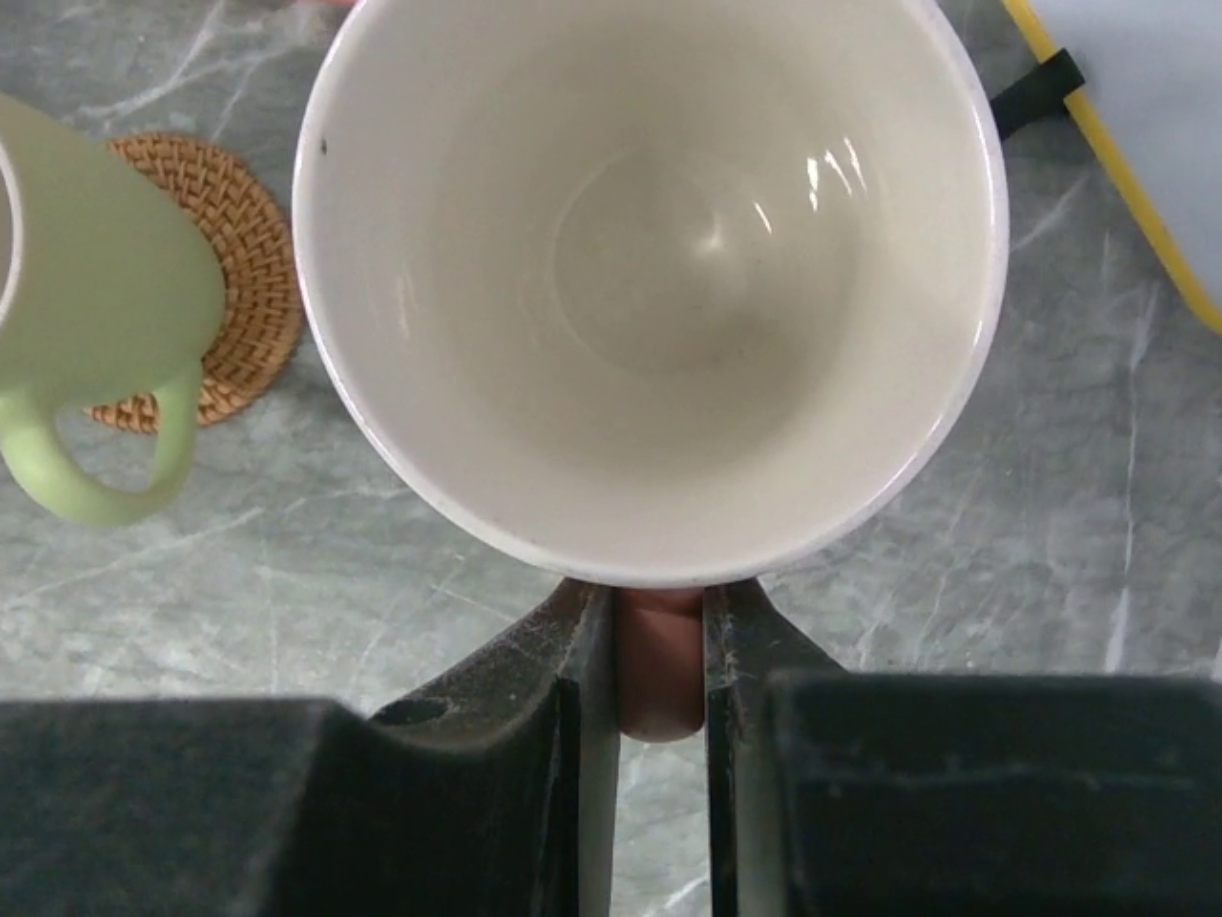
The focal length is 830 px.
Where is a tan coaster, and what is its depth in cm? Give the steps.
Location: (191, 167)
Edge pixels: (183, 135), (265, 388)
Apparent size = sqrt((265 - 183)^2 + (388 - 135)^2) = 266 px
Real size: about 8.8 cm
Distance from the camera = focal length * real size / apparent size = 830 * 8.8 / 266 = 27.5 cm
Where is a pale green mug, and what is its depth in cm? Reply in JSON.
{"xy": [50, 276], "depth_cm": 18.1}
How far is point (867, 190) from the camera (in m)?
0.114
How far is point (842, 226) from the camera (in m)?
0.122
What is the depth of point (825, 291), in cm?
12.7
